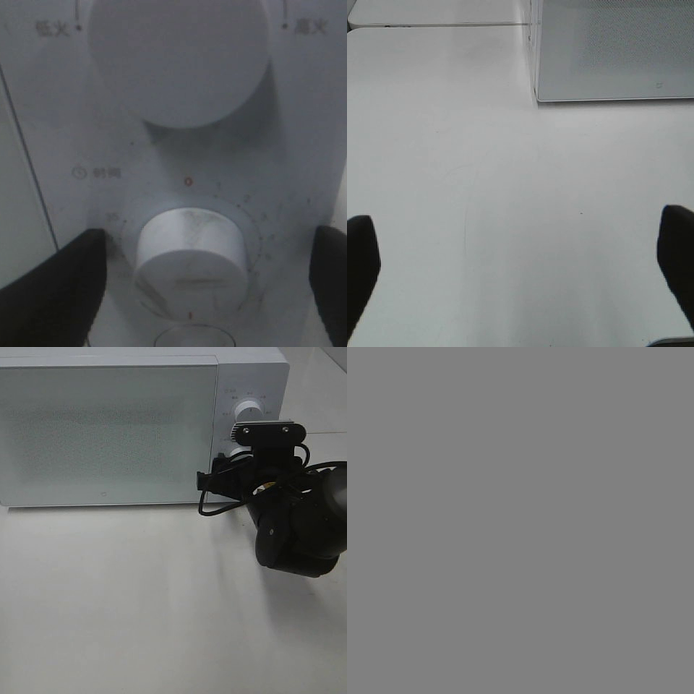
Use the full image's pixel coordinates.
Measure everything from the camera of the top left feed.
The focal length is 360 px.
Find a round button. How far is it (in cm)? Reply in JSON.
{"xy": [191, 336], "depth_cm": 15.3}
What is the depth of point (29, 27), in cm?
8.6
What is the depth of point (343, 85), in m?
0.094
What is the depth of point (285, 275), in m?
0.134
